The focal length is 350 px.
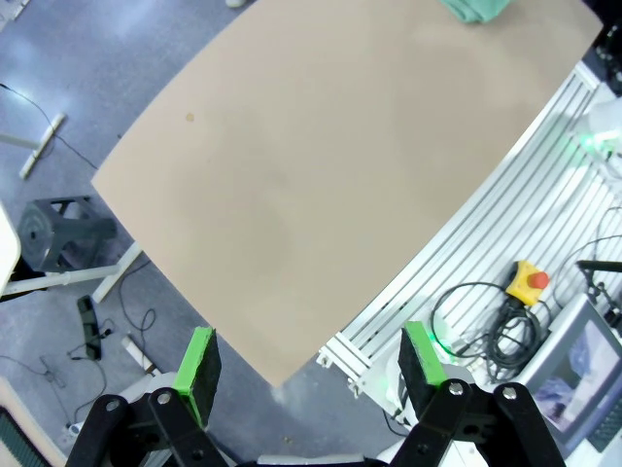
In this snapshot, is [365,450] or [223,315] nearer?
[223,315]

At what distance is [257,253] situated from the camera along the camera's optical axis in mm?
641

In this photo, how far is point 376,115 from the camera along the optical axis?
0.617 metres

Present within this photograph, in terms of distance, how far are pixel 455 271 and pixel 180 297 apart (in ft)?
4.247

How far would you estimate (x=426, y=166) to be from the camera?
0.610 metres

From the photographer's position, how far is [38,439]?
716 millimetres

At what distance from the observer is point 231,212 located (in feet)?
2.117

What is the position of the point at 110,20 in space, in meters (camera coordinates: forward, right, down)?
(1.631, -1.240, -1.361)

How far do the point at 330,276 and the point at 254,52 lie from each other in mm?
469

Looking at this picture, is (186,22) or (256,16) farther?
(186,22)

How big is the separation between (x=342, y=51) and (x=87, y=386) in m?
2.123

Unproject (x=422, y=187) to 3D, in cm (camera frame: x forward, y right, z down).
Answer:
(61.1, 20.2, -9.6)

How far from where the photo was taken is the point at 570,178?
0.708m

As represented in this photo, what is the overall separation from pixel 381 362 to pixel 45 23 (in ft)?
9.801

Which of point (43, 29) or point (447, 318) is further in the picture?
point (43, 29)

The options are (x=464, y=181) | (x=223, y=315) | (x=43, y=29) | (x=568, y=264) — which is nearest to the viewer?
(x=464, y=181)

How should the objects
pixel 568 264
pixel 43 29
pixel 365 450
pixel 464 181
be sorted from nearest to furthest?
1. pixel 464 181
2. pixel 568 264
3. pixel 365 450
4. pixel 43 29

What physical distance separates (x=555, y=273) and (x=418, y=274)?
0.364 m

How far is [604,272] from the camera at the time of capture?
2.280ft

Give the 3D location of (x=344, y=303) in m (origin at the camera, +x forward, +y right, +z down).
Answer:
(0.626, 0.061, 0.112)

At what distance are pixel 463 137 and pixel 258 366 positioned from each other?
1.907 ft

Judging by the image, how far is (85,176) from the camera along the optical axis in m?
1.642

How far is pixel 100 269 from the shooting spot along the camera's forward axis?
141.2cm
